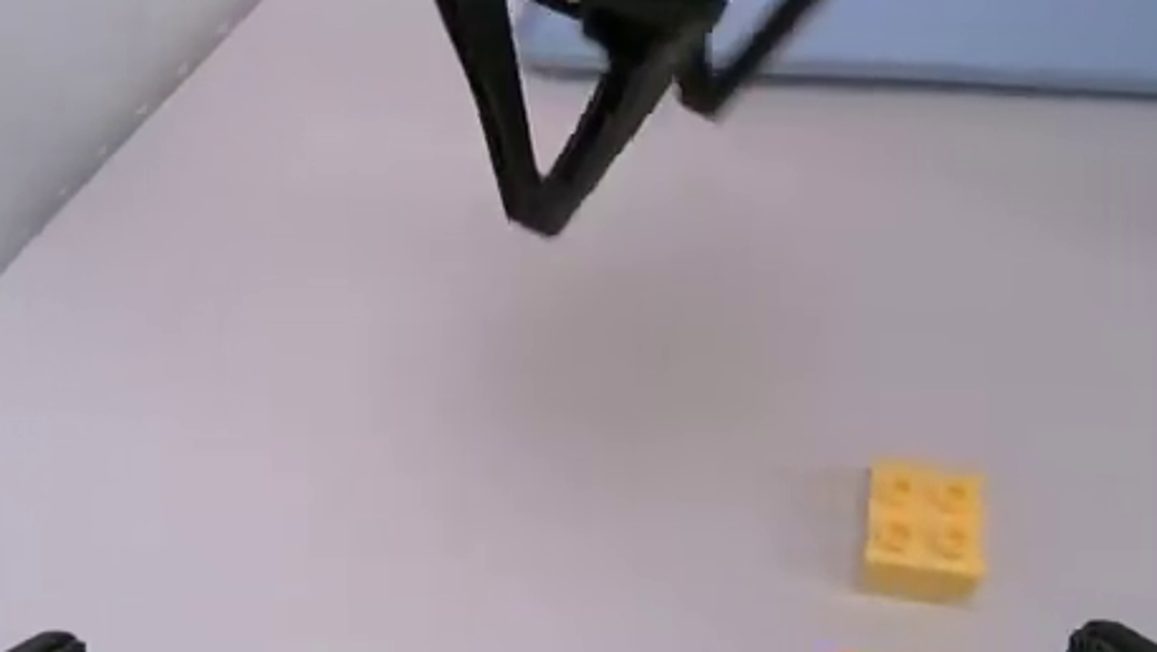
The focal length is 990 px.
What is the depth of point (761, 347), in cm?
37.9
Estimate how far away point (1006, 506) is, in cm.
31.7
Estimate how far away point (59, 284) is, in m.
0.466
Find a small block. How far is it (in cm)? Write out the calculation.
Location: (925, 534)
Edges: (922, 599), (930, 465)
Apparent size = sqrt((930 - 922)^2 + (599 - 465)^2) = 134 px
Physical size ≈ 4.1 cm
Distance from the camera = focal length * physical size / apparent size = 990 * 4.1 / 134 = 30.3 cm
